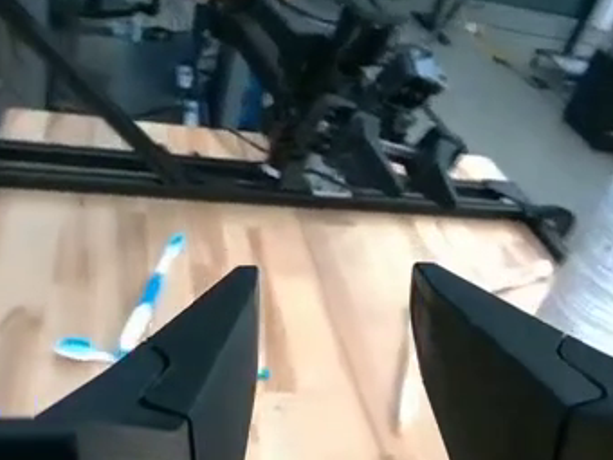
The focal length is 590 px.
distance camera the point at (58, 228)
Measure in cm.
~61.3 cm
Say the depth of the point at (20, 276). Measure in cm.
~55.0 cm
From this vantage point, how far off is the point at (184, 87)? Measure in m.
~2.338 m
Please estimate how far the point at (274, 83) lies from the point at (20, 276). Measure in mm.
~357 mm
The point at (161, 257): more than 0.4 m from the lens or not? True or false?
True
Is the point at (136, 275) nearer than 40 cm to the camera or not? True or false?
False
